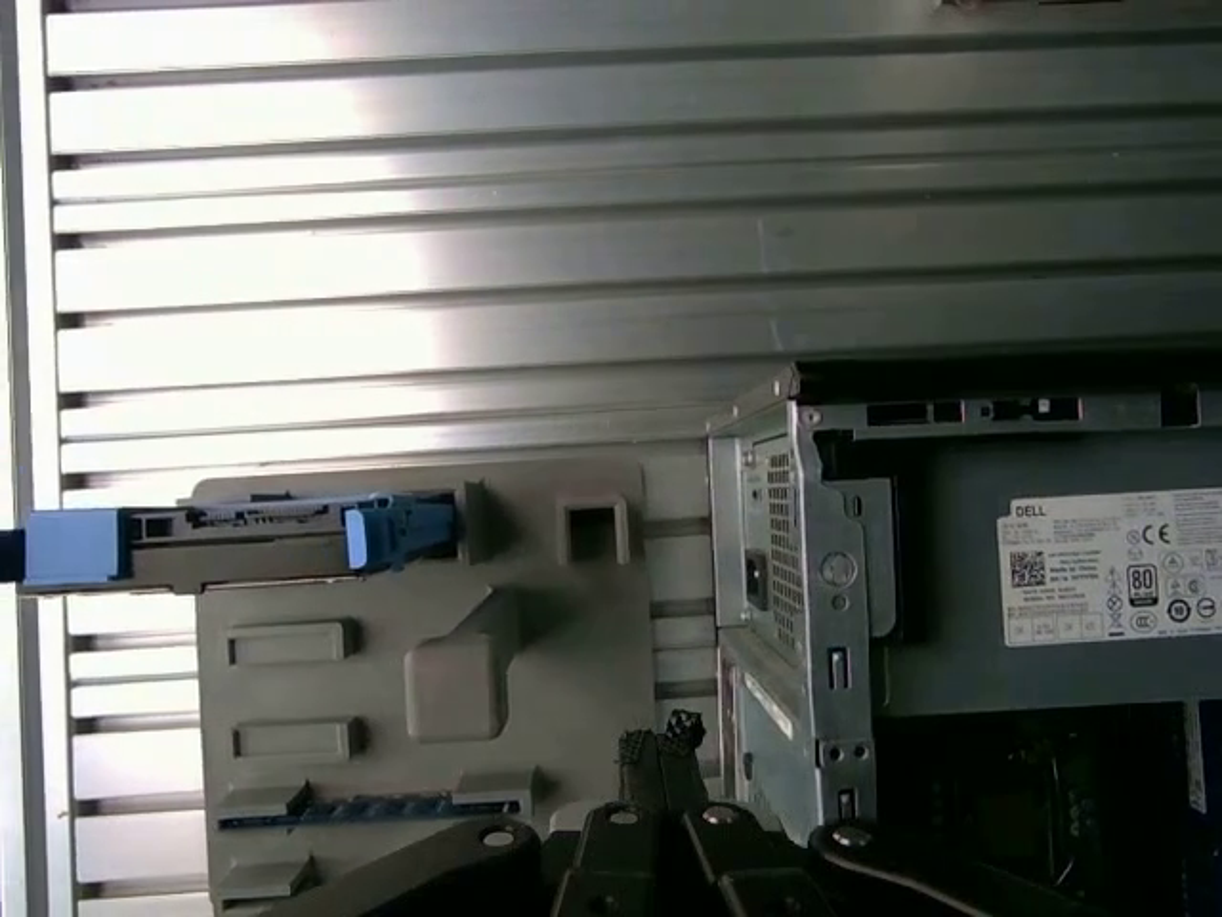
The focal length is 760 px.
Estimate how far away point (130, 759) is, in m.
0.362
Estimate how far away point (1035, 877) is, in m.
0.349
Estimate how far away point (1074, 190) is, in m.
0.378
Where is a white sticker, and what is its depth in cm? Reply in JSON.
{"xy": [1110, 564], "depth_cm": 21.6}
